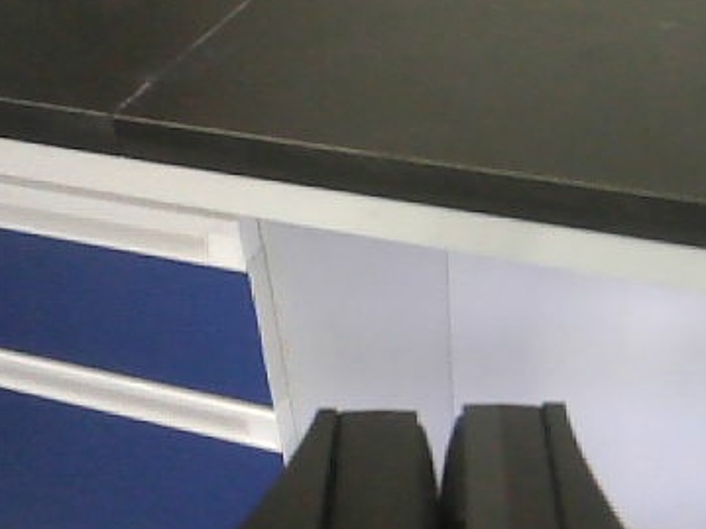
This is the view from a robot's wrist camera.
As far as I can tell, the spot at <665, 270> is 0.411 meters from the camera.
The spot at <524, 207> lies at a distance from the spot at <437, 203> of about 0.040 meters.
In this image, the depth of the spot at <54, 87> is roughly 0.502 meters.
Measured from the camera, the spot at <158, 213> is 0.525 meters away.
Of the spot at <437, 203> and the spot at <225, 63>, the shallower in depth is the spot at <437, 203>.
The camera sees the spot at <85, 138> at a depth of 0.491 meters.
The spot at <524, 207> appears at a camera distance of 0.414 meters.
